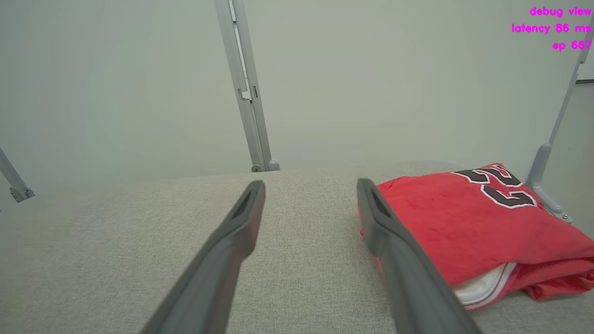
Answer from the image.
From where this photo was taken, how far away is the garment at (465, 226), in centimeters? 22.7 centimetres.
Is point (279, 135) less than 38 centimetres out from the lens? No.
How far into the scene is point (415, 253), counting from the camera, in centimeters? 7.1 centimetres.
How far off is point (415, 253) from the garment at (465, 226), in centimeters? 20.6 centimetres.
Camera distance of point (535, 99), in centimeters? 69.3 centimetres.
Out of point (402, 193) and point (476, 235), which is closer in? Point (476, 235).
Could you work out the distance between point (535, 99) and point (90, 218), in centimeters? 118.1 centimetres.
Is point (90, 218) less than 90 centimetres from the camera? Yes.
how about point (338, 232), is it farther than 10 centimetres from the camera Yes.
